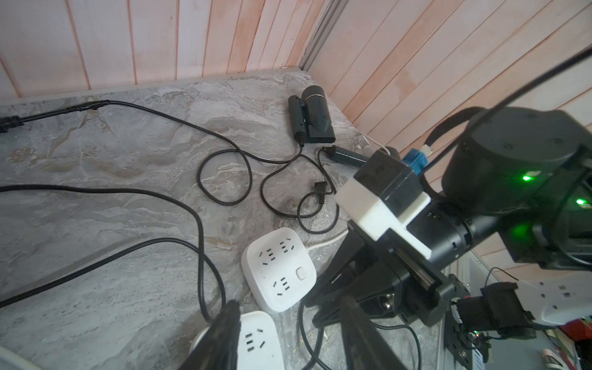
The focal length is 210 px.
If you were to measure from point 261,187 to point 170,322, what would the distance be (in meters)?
0.220

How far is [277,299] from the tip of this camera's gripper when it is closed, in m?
0.195

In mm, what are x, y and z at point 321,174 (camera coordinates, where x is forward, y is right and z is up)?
(489, 73, 32)

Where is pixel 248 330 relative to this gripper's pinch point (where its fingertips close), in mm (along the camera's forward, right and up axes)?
(142, -49, -101)

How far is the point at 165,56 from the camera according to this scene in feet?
1.243

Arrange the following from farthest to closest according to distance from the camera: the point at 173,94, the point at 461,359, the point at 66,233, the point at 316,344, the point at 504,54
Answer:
the point at 504,54
the point at 461,359
the point at 173,94
the point at 316,344
the point at 66,233

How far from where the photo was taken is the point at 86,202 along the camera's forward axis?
0.245 m

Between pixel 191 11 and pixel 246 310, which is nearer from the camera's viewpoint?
pixel 246 310

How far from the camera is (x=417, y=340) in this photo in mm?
381

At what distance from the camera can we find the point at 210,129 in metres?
0.390

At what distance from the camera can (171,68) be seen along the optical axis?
403 millimetres

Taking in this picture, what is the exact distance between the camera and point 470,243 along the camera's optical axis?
0.589ft

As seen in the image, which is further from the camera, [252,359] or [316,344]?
[316,344]

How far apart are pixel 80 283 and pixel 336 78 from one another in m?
0.769

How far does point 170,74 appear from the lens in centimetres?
40.8

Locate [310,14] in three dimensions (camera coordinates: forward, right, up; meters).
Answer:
(0.590, 0.057, 0.466)

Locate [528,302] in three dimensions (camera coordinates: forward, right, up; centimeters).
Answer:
(37.5, 43.2, -19.2)

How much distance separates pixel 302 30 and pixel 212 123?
43.0 centimetres

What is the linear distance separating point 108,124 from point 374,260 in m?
0.387

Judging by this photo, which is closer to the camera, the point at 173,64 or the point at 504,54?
the point at 173,64

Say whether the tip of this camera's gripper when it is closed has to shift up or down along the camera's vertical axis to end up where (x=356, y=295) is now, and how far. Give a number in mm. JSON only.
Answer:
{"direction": "down", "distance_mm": 28}

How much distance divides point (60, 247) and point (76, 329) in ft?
0.261

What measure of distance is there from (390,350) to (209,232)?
277 millimetres

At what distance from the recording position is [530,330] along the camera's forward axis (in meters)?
0.370

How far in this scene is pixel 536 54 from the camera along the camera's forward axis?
0.470 metres

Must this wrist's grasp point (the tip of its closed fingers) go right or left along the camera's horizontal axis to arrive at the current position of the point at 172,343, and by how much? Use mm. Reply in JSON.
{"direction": "left", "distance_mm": 127}

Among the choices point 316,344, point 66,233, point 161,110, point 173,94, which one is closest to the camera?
point 66,233
